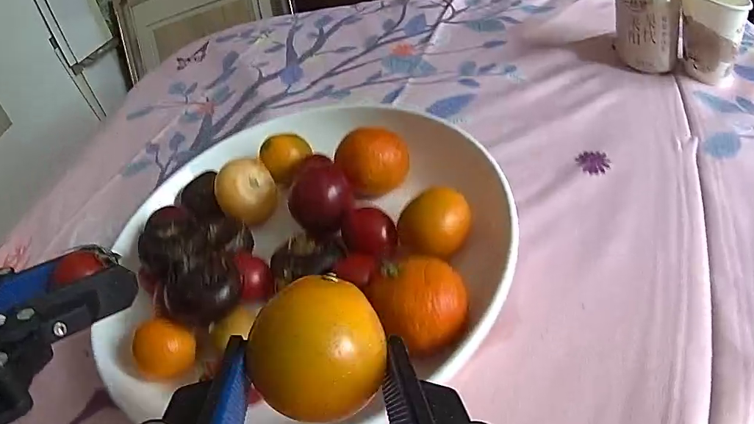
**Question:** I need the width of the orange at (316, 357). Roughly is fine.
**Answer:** Around 4 centimetres, I'd say.

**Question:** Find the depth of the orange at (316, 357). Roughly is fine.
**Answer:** Maybe 11 centimetres.

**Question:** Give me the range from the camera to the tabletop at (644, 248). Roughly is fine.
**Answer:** About 21 centimetres from the camera.

